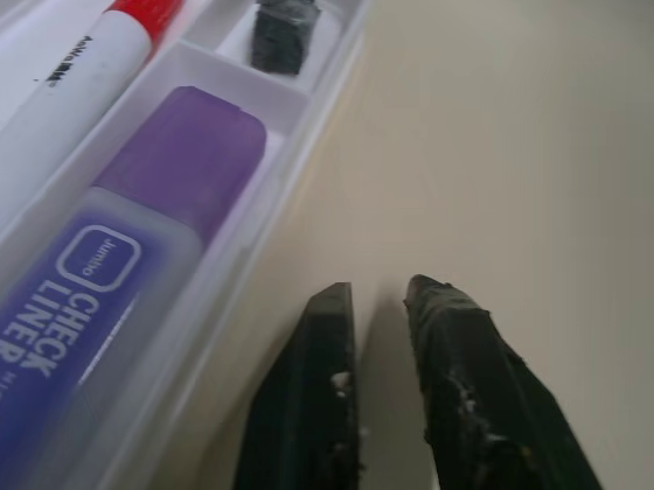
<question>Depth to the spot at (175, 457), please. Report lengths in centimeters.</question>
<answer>8.7 cm</answer>
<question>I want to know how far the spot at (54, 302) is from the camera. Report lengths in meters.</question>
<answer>0.077 m</answer>
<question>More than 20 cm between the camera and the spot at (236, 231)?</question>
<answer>No</answer>
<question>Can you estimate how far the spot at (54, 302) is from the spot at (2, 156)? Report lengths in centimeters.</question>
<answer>4.2 cm</answer>
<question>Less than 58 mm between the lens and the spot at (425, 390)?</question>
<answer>No</answer>
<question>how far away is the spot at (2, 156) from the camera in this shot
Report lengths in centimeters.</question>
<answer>9.8 cm</answer>
